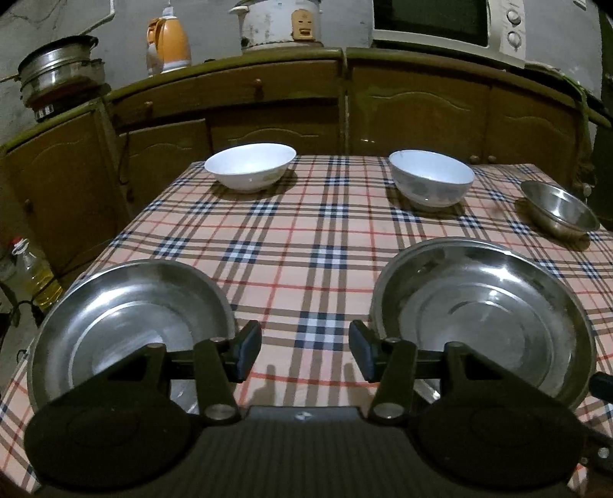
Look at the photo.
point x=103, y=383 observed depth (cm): 6.0
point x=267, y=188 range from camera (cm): 44.0
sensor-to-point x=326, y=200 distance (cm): 40.2
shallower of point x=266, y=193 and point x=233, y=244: point x=233, y=244
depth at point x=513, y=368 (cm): 17.4
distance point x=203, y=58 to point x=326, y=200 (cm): 105.3
